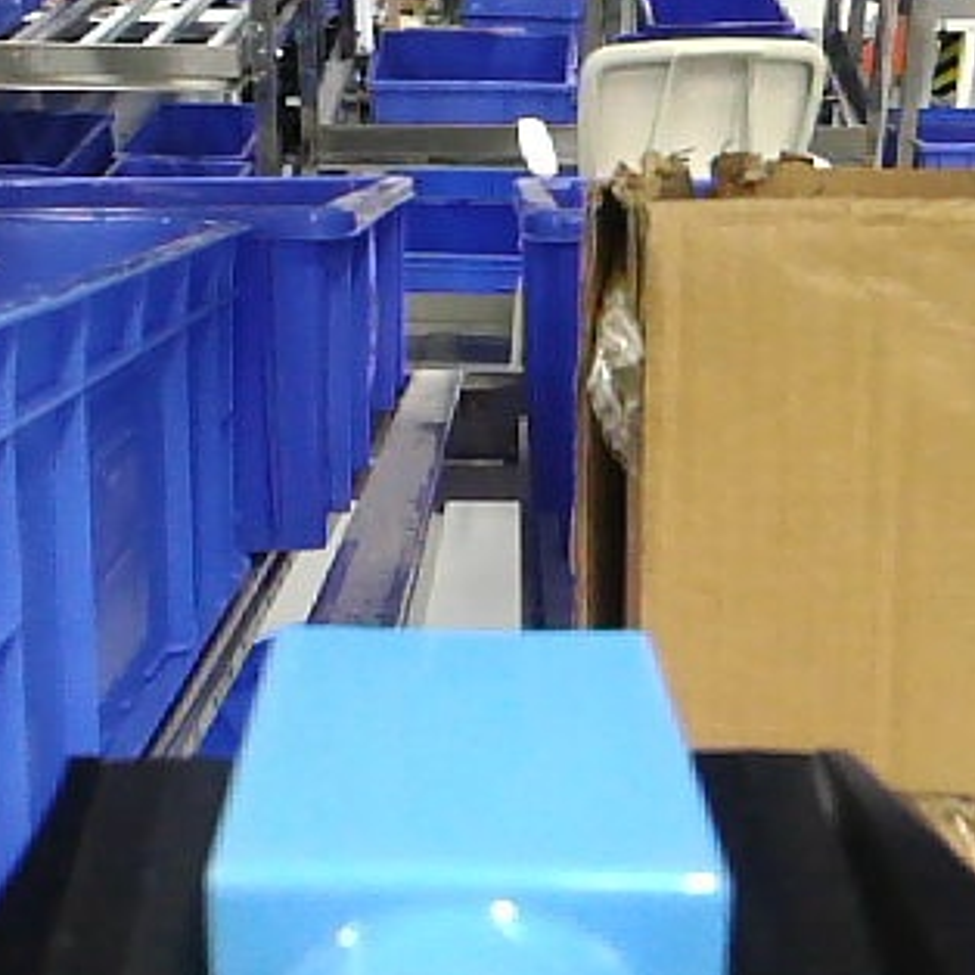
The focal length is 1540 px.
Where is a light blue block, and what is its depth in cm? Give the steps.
Location: (470, 886)
Edges: (209, 937), (725, 937)
Size in the image = 725 - 209 = 516 px
Actual size ≈ 2.8 cm
Distance from the camera = focal length · actual size / size in the image = 1540 · 2.8 / 516 = 8.4 cm
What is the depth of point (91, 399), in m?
0.440
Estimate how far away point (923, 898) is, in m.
0.088
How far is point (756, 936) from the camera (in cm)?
9.2
